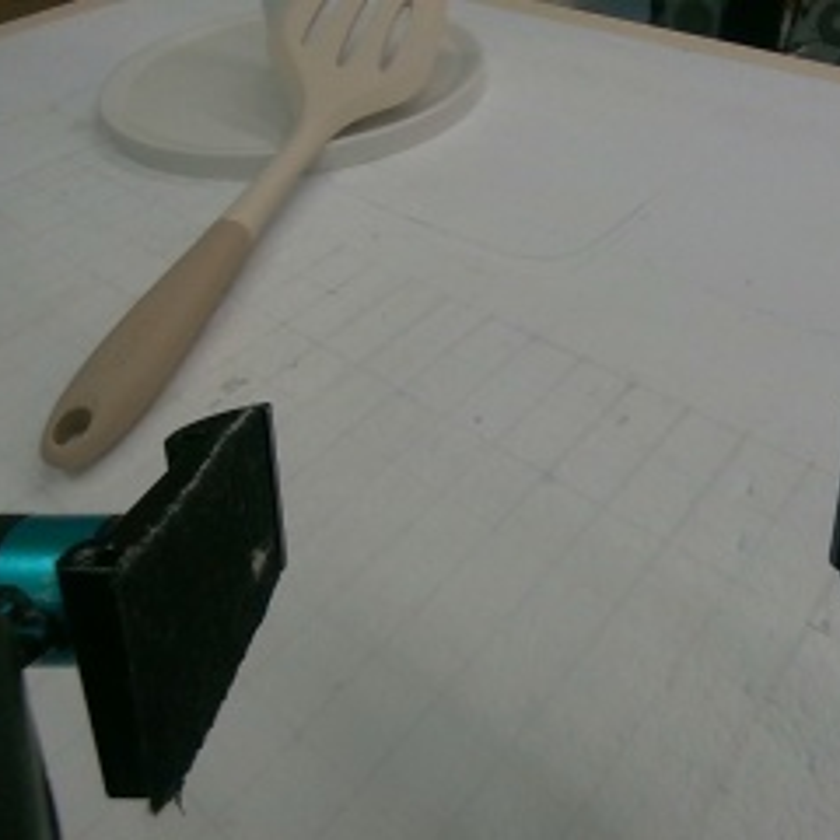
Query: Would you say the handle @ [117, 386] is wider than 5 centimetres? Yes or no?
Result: no
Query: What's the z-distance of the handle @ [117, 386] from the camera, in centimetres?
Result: 23.4 centimetres
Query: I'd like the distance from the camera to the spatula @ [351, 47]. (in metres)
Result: 0.359 metres
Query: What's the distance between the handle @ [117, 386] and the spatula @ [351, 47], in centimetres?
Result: 21.4 centimetres
